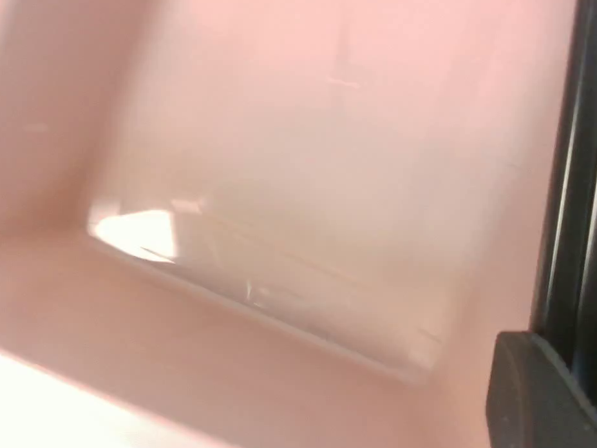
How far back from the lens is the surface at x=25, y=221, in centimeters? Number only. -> 21.3
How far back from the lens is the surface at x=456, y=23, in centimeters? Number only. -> 26.8
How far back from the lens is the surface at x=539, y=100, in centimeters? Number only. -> 27.1
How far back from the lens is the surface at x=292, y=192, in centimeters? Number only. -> 26.3
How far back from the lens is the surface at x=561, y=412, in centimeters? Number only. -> 8.6
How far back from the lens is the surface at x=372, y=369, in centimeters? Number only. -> 26.4
